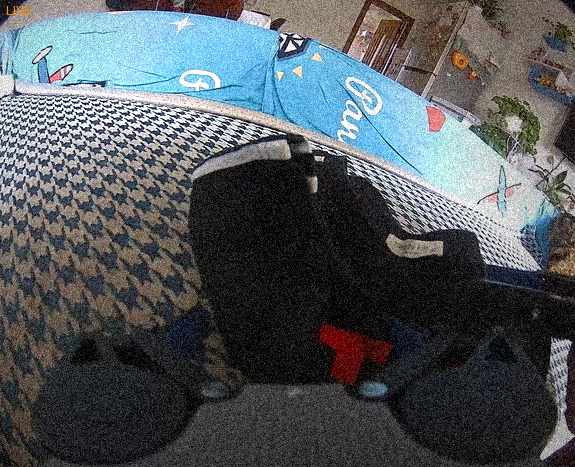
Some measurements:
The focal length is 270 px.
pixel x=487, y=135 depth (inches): 53.0
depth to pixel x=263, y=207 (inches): 5.0
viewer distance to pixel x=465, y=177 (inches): 20.8
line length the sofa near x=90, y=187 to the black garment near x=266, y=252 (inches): 7.4
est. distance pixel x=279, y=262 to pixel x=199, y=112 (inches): 13.9
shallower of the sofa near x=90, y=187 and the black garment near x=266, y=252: black garment
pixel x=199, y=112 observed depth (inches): 14.5
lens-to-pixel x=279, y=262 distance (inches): 5.1
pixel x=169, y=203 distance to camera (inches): 8.4
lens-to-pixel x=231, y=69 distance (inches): 14.8
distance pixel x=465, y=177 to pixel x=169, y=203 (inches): 24.5
